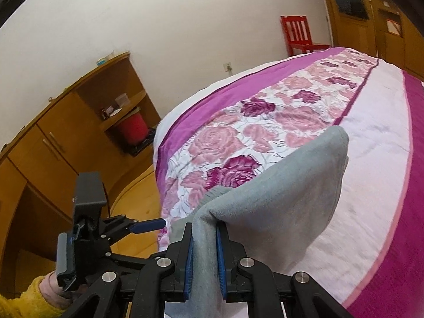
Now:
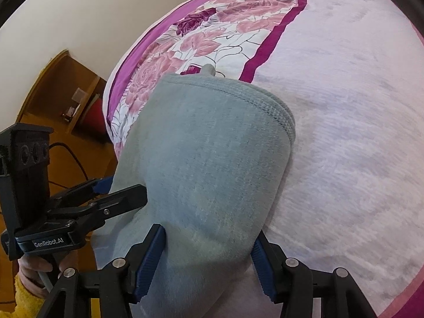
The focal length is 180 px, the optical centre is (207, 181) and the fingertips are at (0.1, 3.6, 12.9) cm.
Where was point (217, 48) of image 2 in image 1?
[269, 151]
